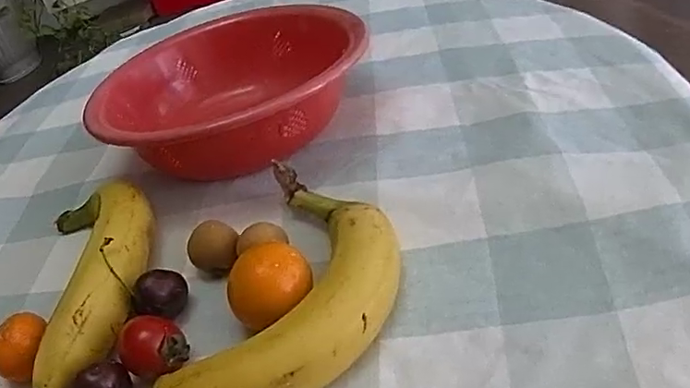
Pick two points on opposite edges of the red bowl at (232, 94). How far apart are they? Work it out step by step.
Real size ≈ 16.1 cm
Edge pixels: (101, 140), (363, 53)
Apparent size = sqrt((363 - 101)^2 + (140 - 53)^2) = 276 px
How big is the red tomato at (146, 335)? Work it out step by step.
Real size ≈ 2.8 cm
Edge pixels: (137, 316), (163, 372)
Apparent size = sqrt((163 - 137)^2 + (372 - 316)^2) = 62 px
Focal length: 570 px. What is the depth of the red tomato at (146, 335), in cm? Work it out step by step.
Distance = focal length * real size / apparent size = 570 * 2.8 / 62 = 25.7 cm
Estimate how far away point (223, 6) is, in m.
0.64
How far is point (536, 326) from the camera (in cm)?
22.2
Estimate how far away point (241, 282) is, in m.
0.24
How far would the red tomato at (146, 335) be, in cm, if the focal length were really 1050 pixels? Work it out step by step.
Distance = focal length * real size / apparent size = 1050 * 2.8 / 62 = 47.4 cm
